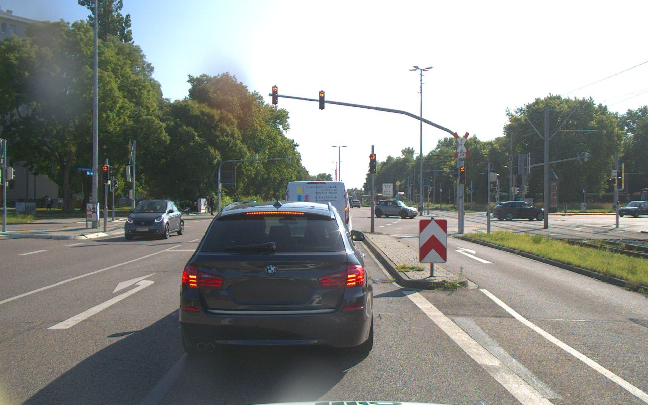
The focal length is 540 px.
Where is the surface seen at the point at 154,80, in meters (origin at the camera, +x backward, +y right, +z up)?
(-59.85, -19.24, 12.45)

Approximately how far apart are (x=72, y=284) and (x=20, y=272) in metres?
2.81

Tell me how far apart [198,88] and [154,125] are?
681 inches

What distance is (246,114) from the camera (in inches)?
2590

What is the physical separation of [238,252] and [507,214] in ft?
148

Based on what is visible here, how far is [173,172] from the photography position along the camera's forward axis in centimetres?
5685

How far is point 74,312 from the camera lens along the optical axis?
7653 mm

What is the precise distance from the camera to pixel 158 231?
883 inches

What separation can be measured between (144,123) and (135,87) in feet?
11.5

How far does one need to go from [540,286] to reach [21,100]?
52.0 metres

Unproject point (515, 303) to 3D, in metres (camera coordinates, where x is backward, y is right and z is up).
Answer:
(-8.20, 2.80, -1.50)

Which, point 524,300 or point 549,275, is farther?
point 549,275

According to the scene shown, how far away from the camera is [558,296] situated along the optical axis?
890 centimetres

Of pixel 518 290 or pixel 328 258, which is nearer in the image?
pixel 328 258

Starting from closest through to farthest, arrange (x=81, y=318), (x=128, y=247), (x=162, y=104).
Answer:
(x=81, y=318) → (x=128, y=247) → (x=162, y=104)

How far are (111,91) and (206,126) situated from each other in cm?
1316

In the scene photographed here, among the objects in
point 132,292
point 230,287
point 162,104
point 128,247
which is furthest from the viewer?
point 162,104

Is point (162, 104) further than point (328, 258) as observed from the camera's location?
Yes

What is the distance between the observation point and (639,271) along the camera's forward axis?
37.1ft

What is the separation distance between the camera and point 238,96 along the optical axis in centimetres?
6943

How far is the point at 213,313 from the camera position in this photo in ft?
14.5

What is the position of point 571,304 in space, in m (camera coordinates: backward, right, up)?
(-8.33, 3.70, -1.54)

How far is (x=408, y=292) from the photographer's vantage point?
9.25 meters
